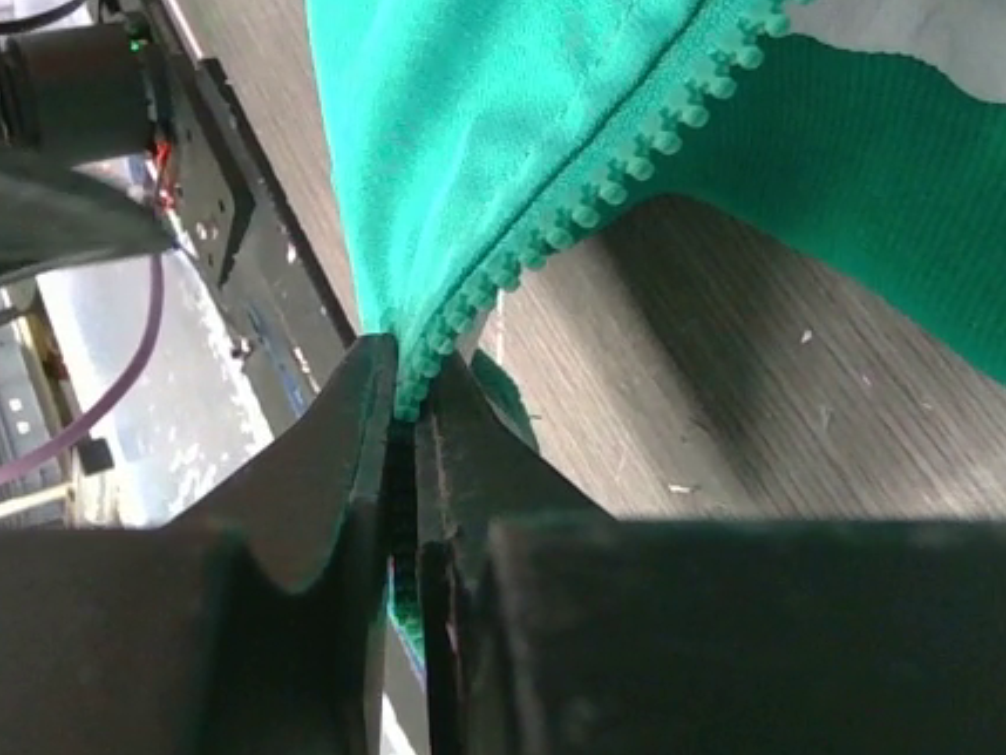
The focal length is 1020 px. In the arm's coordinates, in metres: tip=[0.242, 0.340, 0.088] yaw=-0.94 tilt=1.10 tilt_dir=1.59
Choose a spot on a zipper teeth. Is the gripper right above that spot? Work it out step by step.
Zipper teeth: pixel (519, 254)
Where the gripper would land: (763, 257)
Gap right in the picture ~ 0.036 m (measured in the arm's xy plane; from this camera angle, the point appears left of the landing spot)
Gap up in the picture ~ 0.028 m
Picture right, in the arm's axes = (cos(yaw), sin(yaw)) = (cos(-0.94), sin(-0.94)) = (0.590, -0.808)
Picture up, in the arm's axes = (-sin(yaw), cos(yaw)) = (0.808, 0.590)
Move = gap right * picture right + gap up * picture up = 0.036 * (0.590, -0.808) + 0.028 * (0.808, 0.590) = (0.044, -0.013) m
Goal = tip + move = (0.242, 0.340) + (0.044, -0.013) = (0.286, 0.327) m
Distance to move = sqrt(0.044**2 + (-0.013)**2) = 0.046 m
Lined up (within 0.02 m)? 0.046 >= 0.02, so no
